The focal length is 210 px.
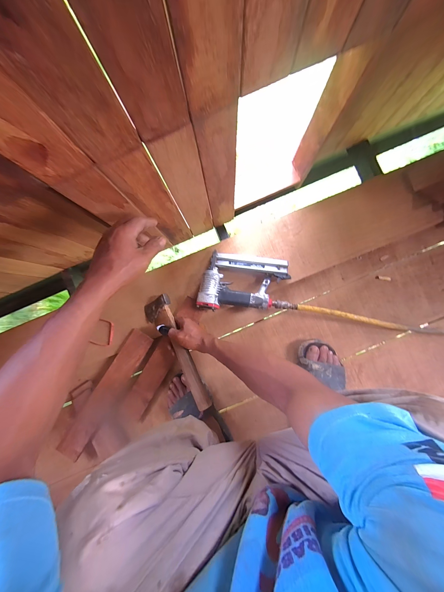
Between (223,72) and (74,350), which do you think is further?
(74,350)

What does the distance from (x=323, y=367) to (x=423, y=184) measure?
0.553 m

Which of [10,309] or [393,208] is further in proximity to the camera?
[10,309]

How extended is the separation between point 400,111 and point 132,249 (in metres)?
0.744

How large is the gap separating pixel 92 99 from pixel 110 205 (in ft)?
0.554

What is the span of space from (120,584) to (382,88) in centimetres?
83.7

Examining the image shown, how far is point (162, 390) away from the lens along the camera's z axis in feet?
1.998

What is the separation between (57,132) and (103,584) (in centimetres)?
42.0

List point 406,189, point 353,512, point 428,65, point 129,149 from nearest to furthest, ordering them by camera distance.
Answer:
point 353,512, point 129,149, point 428,65, point 406,189

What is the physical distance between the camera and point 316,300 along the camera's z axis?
0.611 m

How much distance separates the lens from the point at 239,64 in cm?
22.2

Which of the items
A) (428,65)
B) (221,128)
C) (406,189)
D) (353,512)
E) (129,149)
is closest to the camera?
(353,512)

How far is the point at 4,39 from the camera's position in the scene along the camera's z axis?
147 millimetres

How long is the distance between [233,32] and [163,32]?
0.067 metres

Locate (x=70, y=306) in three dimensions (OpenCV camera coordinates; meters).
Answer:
(-0.197, 0.014, 0.274)

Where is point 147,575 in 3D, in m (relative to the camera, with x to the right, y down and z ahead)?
(-0.072, 0.270, 0.204)

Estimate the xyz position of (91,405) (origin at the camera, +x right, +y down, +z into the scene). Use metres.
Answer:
(-0.360, 0.301, 0.580)

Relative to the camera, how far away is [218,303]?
1.832 feet

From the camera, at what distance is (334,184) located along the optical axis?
2.417 ft

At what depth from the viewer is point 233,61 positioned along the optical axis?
21.7 centimetres

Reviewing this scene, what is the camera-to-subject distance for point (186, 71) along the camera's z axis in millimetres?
208

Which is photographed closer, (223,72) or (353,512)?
(353,512)

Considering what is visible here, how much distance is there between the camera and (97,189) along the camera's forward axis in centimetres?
31.0
